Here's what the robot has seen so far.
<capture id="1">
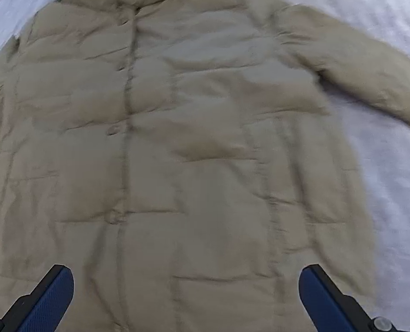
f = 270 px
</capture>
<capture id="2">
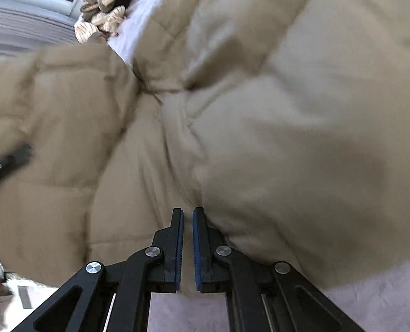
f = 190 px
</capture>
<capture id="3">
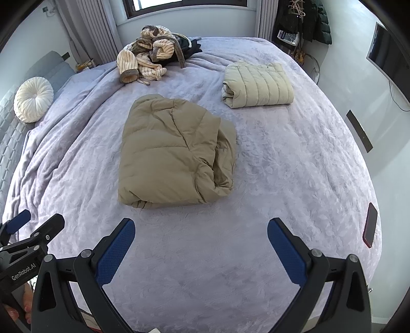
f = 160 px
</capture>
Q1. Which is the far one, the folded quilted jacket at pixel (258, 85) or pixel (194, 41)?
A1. pixel (194, 41)

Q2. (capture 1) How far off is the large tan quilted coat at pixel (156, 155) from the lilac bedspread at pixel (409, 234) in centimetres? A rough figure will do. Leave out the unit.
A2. 35

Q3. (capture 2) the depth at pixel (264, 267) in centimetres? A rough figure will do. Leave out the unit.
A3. 7

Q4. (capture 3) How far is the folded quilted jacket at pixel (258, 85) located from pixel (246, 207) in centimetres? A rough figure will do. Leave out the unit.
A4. 42

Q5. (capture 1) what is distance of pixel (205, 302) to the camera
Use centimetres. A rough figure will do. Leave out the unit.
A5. 23

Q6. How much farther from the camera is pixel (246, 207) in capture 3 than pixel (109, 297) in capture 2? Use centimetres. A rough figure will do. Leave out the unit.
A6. 32

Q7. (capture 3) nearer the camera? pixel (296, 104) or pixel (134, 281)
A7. pixel (134, 281)

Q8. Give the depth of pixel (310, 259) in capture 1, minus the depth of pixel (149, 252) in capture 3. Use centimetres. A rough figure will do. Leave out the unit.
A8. -10

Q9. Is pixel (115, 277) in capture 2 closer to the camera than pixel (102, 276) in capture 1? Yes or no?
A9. Yes.

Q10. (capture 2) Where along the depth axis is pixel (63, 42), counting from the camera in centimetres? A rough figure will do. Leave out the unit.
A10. 119

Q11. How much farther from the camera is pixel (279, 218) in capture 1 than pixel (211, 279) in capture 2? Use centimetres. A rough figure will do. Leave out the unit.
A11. 20

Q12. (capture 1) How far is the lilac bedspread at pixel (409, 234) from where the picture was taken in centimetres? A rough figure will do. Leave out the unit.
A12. 28

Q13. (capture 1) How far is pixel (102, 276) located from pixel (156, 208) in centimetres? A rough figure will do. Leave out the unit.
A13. 9

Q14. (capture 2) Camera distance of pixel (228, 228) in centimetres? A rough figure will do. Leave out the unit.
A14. 10

